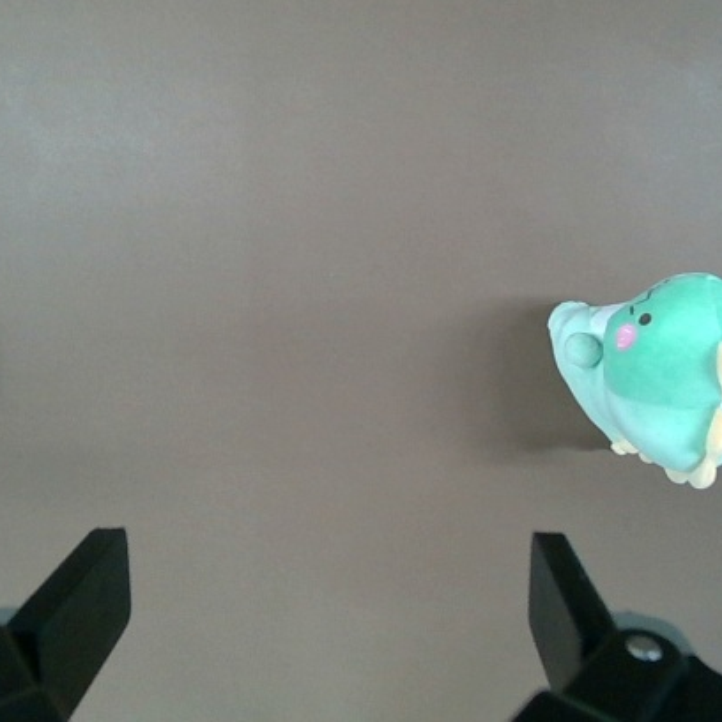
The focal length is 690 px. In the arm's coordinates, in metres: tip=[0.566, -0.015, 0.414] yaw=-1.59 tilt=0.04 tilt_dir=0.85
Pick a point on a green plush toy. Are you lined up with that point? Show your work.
Green plush toy: at (673, 368)
Going straight down, the gripper lands at: (378, 325)
Error right in the image ≈ 0.179 m
Error up in the image ≈ -0.006 m
Image right, in the arm's axes = (cos(yaw), sin(yaw)) = (cos(-1.59), sin(-1.59)) = (-0.019, -1.000)
Image up, in the arm's axes = (-sin(yaw), cos(yaw)) = (1.000, -0.019)
Move = error right · image right + error up · image up = 0.179 · (-0.019, -1.000) + (-0.006) · (1.000, -0.019) = (-0.009, -0.179) m
Goal = tip + move = (0.566, -0.015) + (-0.009, -0.179) = (0.557, -0.194) m
Length of the move = √((-0.009)² + (-0.179)²) = 0.179 m
Lined up (within 0.02 m)? 0.179 ≥ 0.02, so no
